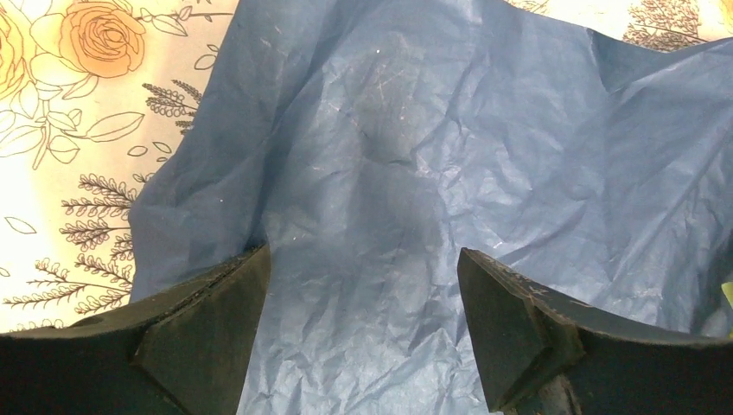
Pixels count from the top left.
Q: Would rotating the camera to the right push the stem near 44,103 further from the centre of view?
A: Yes.
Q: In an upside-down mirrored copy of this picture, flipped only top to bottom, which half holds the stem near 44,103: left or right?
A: Left.
